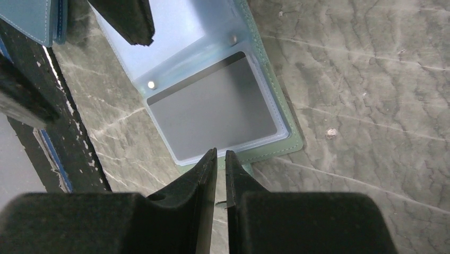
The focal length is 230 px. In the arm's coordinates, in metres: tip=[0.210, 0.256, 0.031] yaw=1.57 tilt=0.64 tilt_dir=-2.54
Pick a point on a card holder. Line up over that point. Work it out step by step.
Card holder: at (36, 17)
Going straight down, the gripper lands at: (229, 145)
Offset right in the image ≈ -0.144 m
Offset up in the image ≈ 0.087 m
Image right, in the arm's axes = (cos(yaw), sin(yaw)) = (cos(1.57), sin(1.57)) = (0.001, 1.000)
Image up, in the arm's axes = (-sin(yaw), cos(yaw)) = (-1.000, 0.001)
Move = offset right * image right + offset up * image up = -0.144 * (0.001, 1.000) + 0.087 * (-1.000, 0.001) = (-0.087, -0.144) m
Goal = tip + move = (0.210, 0.256) + (-0.087, -0.144) = (0.123, 0.112) m
Distance to move = sqrt((-0.087)^2 + (-0.144)^2) = 0.168 m
Lined up already (within 0.02 m)? 0.168 >= 0.02, so no
